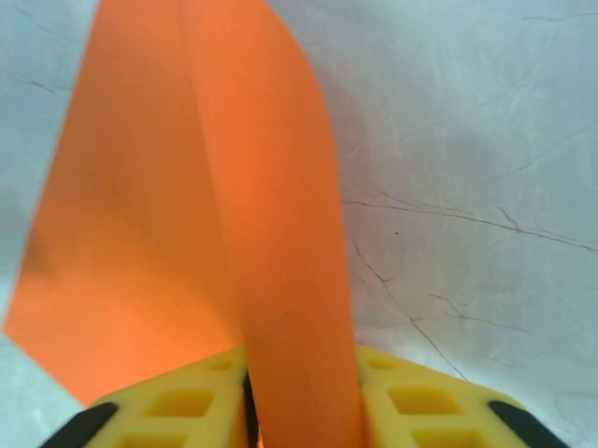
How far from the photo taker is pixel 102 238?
0.493 ft

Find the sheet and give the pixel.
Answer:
[280, 233]

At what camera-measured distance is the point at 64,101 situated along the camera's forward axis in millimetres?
150

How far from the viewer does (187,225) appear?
0.135 metres

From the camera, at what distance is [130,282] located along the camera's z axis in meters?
0.148

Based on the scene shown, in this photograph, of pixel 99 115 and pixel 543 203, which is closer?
pixel 543 203

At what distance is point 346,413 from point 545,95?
0.091m

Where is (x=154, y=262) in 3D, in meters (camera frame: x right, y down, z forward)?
(-0.054, 0.015, 0.142)

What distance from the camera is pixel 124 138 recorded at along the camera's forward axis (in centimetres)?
14.0

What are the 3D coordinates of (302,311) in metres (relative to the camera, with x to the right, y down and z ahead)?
(0.001, 0.016, 0.068)

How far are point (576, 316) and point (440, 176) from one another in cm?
5.2

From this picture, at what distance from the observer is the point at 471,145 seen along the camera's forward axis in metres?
0.101

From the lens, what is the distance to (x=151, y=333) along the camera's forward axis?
0.148 meters

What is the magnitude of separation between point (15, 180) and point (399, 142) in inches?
6.64

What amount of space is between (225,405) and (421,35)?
0.104m

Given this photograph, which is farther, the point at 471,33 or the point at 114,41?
the point at 114,41

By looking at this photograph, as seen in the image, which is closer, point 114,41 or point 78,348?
point 114,41

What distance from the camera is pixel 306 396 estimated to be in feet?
0.216
